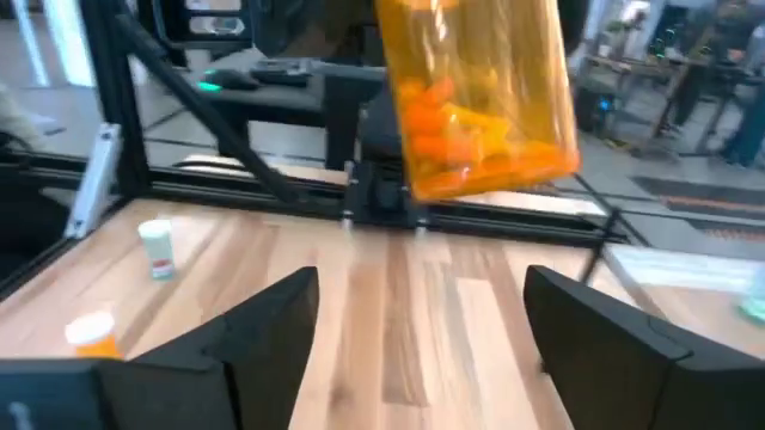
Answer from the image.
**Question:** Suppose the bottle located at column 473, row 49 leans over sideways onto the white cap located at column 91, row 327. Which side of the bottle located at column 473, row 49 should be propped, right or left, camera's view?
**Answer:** Left.

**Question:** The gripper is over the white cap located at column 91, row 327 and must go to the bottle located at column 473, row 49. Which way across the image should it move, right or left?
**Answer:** Right.

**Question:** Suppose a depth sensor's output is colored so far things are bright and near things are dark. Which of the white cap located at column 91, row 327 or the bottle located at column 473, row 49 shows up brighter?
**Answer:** The white cap.

